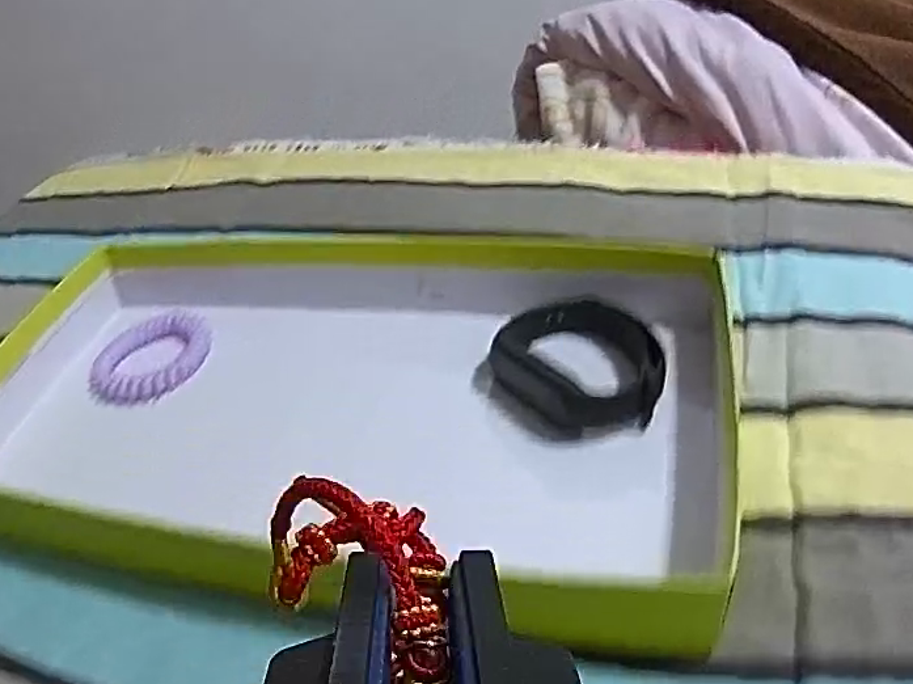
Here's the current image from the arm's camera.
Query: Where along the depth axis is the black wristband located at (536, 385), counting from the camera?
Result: Somewhere near 27.1 centimeters.
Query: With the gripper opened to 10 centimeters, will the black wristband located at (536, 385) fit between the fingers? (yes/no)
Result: yes
